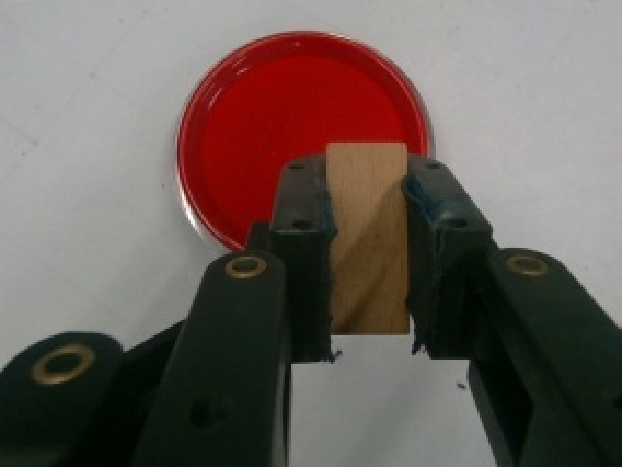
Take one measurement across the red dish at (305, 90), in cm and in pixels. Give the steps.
True size ≈ 7.5 cm
Edge pixels: (181, 178), (398, 68)
Size in the image = √((398 − 181)² + (178 − 68)²) = 243 px
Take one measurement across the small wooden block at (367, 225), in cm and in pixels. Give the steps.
True size ≈ 4.0 cm
Edge pixels: (366, 143), (369, 333)
Size in the image = √((369 − 366)² + (333 − 143)²) = 190 px
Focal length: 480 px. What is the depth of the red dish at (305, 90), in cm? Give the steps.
Distance from the camera = focal length × true size / size in the image = 480 × 7.5 / 243 = 14.8 cm
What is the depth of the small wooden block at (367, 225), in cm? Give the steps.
Distance from the camera = focal length × true size / size in the image = 480 × 4.0 / 190 = 10.1 cm
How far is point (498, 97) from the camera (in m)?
0.161
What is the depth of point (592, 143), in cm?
15.8
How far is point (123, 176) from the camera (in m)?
0.157
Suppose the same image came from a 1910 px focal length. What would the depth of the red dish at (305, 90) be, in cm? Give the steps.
Distance from the camera = focal length × true size / size in the image = 1910 × 7.5 / 243 = 59.0 cm
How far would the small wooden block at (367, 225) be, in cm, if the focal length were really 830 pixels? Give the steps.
Distance from the camera = focal length × true size / size in the image = 830 × 4.0 / 190 = 17.5 cm
